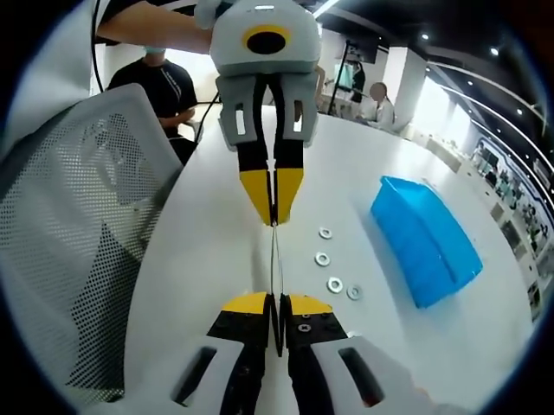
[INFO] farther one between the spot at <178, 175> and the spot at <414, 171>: the spot at <414, 171>
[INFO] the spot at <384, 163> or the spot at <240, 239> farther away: the spot at <384, 163>
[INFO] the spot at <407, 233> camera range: 0.167 m
